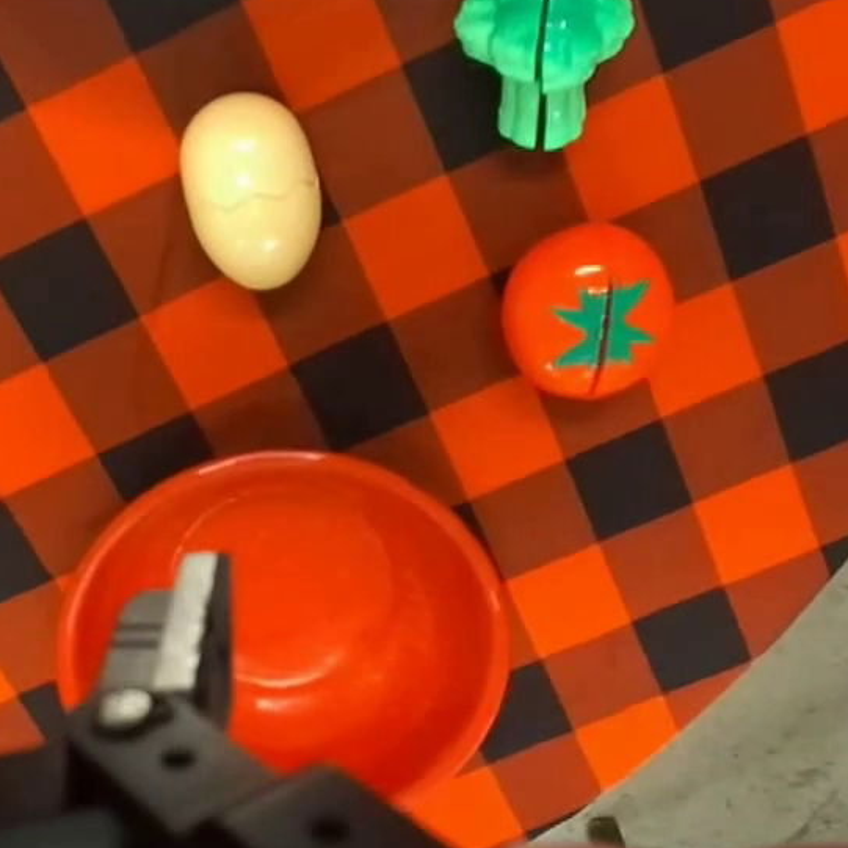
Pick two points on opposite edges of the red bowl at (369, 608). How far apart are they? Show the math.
Actual size ≈ 15.6 cm
Opposite edges: (92, 547), (507, 674)
Apparent size = √((507 - 92)² + (674 - 547)²) = 434 px
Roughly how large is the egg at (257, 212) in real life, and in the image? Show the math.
Actual size ≈ 6.2 cm
Opposite edges: (228, 94), (276, 287)
Apparent size = √((276 - 228)² + (287 - 94)²) = 199 px
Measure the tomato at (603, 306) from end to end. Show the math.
Actual size ≈ 5.7 cm
Opposite edges: (505, 339), (670, 284)
Apparent size = √((670 - 505)² + (339 - 284)²) = 174 px
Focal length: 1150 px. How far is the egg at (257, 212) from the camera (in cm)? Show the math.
Depth = focal length · actual size / apparent size = 1150 · 6.2 / 199 = 35.8 cm
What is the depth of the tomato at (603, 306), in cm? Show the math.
Depth = focal length · actual size / apparent size = 1150 · 5.7 / 174 = 37.7 cm
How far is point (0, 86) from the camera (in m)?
0.386
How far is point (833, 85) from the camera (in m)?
0.399
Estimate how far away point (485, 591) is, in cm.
40.9
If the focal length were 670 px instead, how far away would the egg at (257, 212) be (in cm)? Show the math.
Depth = focal length · actual size / apparent size = 670 · 6.2 / 199 = 20.9 cm
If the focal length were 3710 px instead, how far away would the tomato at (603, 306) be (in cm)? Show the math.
Depth = focal length · actual size / apparent size = 3710 · 5.7 / 174 = 121.5 cm
